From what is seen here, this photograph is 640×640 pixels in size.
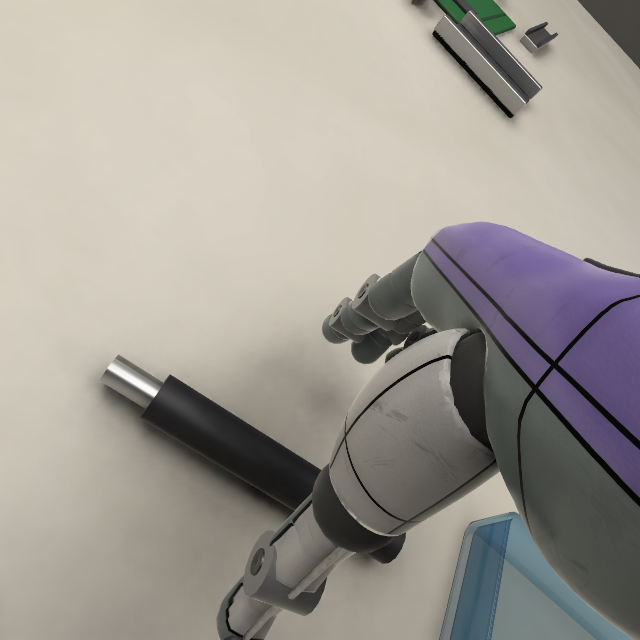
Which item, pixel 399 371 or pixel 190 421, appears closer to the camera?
pixel 399 371

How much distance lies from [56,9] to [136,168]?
116 mm

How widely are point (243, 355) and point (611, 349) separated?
0.612 feet

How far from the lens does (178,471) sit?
191 millimetres

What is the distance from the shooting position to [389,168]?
0.399m

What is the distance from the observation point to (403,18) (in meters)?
0.602

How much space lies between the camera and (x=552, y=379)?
67 millimetres

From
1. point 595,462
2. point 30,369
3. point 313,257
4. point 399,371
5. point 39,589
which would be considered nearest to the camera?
point 595,462

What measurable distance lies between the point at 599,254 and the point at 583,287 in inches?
22.63

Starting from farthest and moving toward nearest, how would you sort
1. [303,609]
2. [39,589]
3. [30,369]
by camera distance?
1. [30,369]
2. [39,589]
3. [303,609]

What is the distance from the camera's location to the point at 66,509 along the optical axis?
0.165 metres

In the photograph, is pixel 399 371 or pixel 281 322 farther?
pixel 281 322

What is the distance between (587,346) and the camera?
6.6cm

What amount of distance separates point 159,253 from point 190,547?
0.433 ft

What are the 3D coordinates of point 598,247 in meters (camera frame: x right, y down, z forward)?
(0.329, -0.086, 0.579)

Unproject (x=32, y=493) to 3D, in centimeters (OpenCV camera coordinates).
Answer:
(-9.5, 5.7, 16.2)

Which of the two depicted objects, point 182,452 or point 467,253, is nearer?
point 467,253

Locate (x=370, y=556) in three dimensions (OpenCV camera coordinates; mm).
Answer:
(22, 101, 210)

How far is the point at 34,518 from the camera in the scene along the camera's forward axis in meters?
0.159

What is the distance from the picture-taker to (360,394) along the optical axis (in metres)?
0.104

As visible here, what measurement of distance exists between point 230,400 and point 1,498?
90 mm

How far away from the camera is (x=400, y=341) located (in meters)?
0.214

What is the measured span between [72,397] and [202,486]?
0.197 ft
